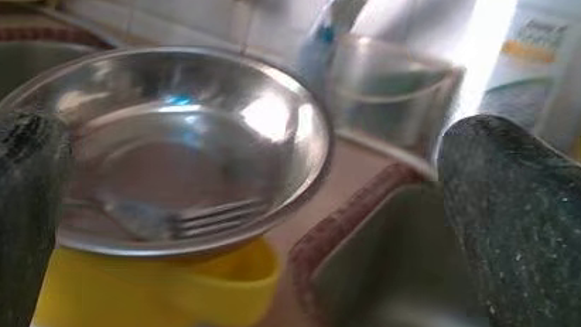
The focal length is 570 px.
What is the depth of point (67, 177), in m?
0.100
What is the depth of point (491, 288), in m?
0.084
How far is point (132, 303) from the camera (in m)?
0.196
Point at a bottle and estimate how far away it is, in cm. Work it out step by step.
Position in the image: (554, 3)
Edges: (511, 20), (578, 37)
Span in pixels = sqrt((578 - 511)^2 + (37 - 20)^2) = 69 px
True span: about 5.9 cm
Distance from the camera = focal length * true span / span in pixels = 570 * 5.9 / 69 = 48.7 cm
